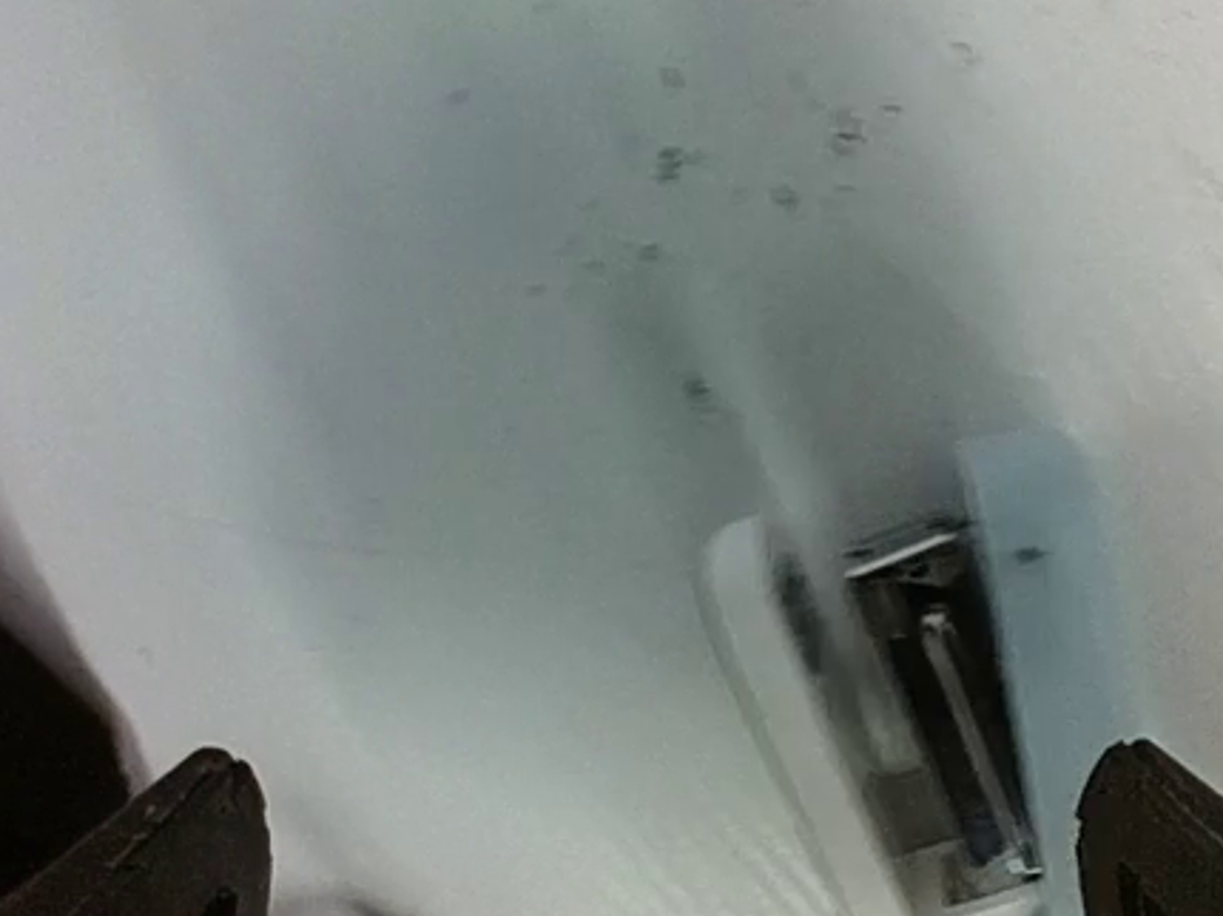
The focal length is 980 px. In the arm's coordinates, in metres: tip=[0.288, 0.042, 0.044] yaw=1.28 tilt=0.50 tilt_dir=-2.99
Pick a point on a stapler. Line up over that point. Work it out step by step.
Stapler: pixel (931, 704)
Spot straight below the gripper: (768, 662)
Gap right in the image ~ 0.024 m
Gap up in the image ~ 0.003 m
Image right, in the arm's axes = (cos(yaw), sin(yaw)) = (cos(1.28), sin(1.28)) = (0.287, 0.958)
Image up, in the arm's axes = (-sin(yaw), cos(yaw)) = (-0.958, 0.287)
Move = gap right * image right + gap up * image up = 0.024 * (0.287, 0.958) + 0.003 * (-0.958, 0.287) = (0.004, 0.024) m
Target = tip + move = (0.288, 0.042) + (0.004, 0.024) = (0.292, 0.066) m
Length of the move = sqrt(0.004**2 + 0.024**2) = 0.024 m
Lined up to begin with (within 0.02 m)? 0.024 >= 0.02, so no
